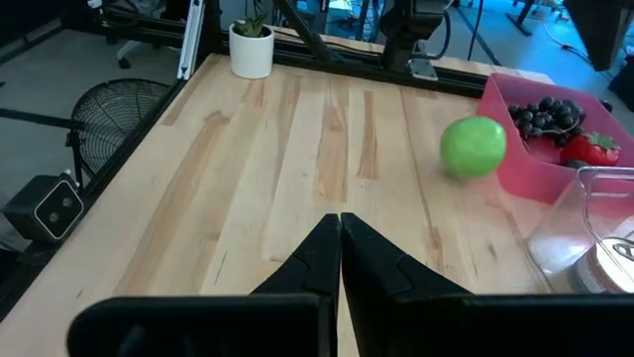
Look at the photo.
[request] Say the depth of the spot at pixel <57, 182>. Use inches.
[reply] About 11.4 in
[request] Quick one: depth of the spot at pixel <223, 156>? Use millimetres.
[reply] About 421 mm
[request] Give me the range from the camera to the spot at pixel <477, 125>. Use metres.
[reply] About 0.398 m
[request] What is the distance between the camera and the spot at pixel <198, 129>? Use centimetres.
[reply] About 45.2 cm
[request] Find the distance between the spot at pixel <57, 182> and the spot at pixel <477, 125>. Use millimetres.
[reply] About 453 mm
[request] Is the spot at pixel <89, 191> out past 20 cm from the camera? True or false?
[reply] True
